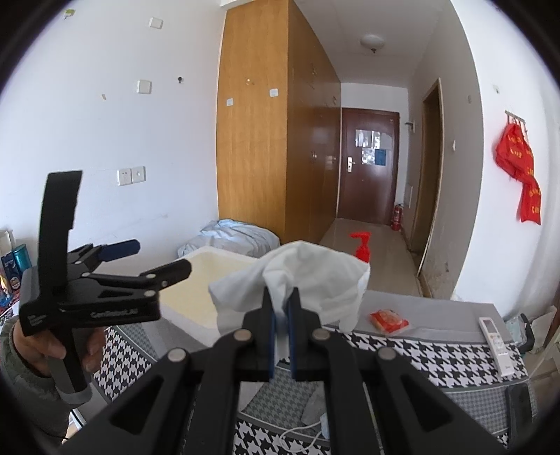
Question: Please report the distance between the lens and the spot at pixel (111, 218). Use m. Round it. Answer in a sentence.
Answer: Along the camera's viewing axis, the spot at pixel (111, 218) is 0.85 m out.

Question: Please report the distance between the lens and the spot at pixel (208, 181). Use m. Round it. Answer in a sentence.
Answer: Along the camera's viewing axis, the spot at pixel (208, 181) is 1.52 m out.

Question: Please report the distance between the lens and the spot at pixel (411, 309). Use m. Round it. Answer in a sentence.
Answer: Along the camera's viewing axis, the spot at pixel (411, 309) is 0.42 m out.

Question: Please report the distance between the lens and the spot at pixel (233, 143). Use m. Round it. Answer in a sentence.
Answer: Along the camera's viewing axis, the spot at pixel (233, 143) is 1.44 m out.

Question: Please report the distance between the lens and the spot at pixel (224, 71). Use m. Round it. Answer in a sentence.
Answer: Along the camera's viewing axis, the spot at pixel (224, 71) is 1.24 m out.

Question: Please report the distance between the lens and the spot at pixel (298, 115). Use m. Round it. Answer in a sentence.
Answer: Along the camera's viewing axis, the spot at pixel (298, 115) is 1.41 m out.

